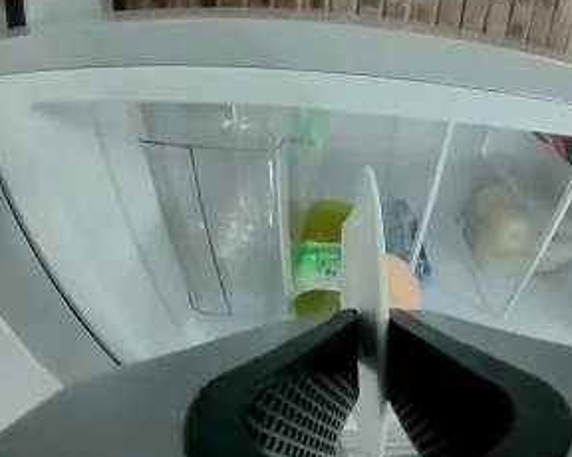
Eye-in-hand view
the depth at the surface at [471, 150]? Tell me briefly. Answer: Relative to the camera, the surface at [471, 150] sits at a depth of 51.4 centimeters.
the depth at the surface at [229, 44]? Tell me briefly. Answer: Relative to the camera, the surface at [229, 44] sits at a depth of 11.0 centimeters.
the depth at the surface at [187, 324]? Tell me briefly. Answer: Relative to the camera, the surface at [187, 324] sits at a depth of 45.5 centimeters.
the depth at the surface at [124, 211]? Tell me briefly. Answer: Relative to the camera, the surface at [124, 211] sits at a depth of 29.0 centimeters.
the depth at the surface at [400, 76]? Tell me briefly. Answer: Relative to the camera, the surface at [400, 76] sits at a depth of 10.5 centimeters.
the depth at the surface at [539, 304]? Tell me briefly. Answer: Relative to the camera, the surface at [539, 304] sits at a depth of 44.2 centimeters.
